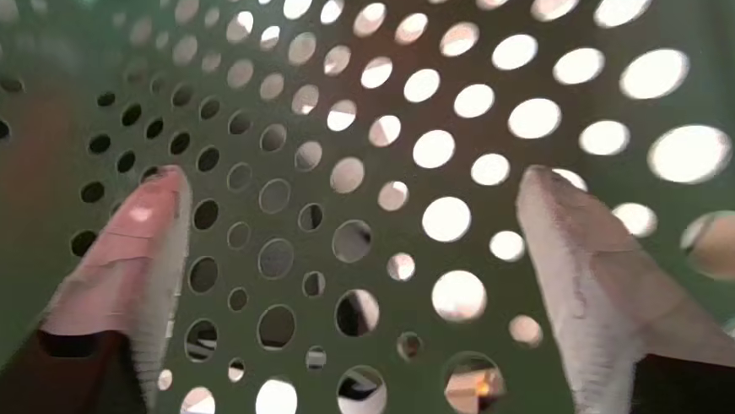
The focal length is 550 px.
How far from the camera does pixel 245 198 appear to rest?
0.249m

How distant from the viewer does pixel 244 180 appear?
0.255 meters

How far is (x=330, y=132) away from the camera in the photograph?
0.815 ft

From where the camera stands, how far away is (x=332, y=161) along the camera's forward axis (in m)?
0.242

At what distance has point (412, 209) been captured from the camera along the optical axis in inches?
8.55

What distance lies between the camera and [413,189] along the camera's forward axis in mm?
221

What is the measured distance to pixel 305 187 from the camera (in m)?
0.242
